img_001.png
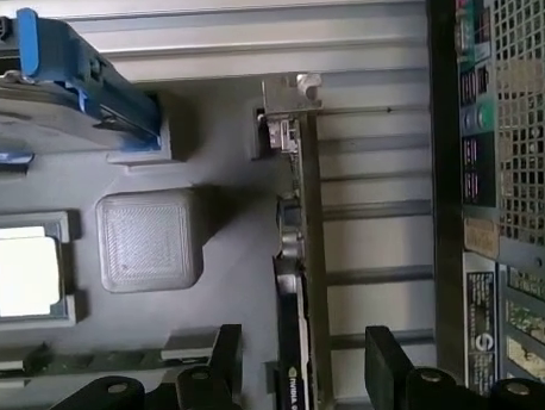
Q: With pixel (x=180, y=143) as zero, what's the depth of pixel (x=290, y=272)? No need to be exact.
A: -5 cm
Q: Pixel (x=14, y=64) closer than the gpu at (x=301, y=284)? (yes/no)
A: yes
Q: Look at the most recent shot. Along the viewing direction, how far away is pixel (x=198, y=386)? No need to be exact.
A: 10 cm
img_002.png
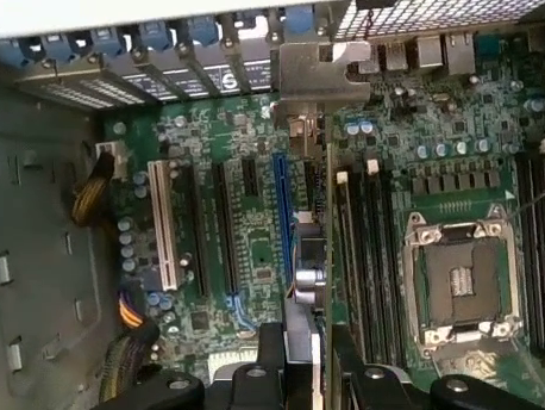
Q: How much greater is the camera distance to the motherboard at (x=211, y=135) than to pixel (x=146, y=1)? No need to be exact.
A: 15 cm
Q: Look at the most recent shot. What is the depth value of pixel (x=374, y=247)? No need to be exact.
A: 32 cm
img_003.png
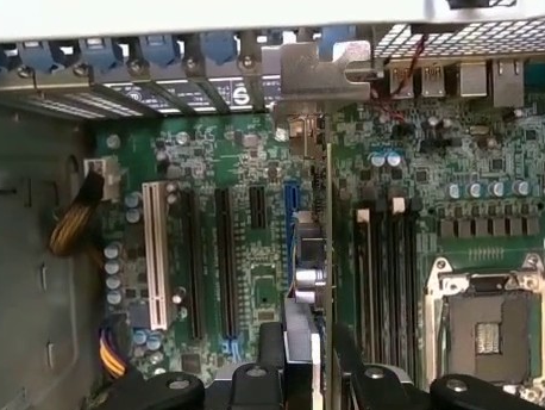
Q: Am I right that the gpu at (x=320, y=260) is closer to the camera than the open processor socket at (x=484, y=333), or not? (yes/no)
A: yes
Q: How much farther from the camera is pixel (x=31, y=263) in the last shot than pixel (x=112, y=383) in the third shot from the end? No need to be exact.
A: 12 cm
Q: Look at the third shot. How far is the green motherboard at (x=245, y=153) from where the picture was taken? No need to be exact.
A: 28 cm
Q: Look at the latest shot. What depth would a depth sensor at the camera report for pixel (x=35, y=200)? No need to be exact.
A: 22 cm
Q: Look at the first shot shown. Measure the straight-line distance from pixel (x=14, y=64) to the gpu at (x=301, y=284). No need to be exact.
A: 13 cm
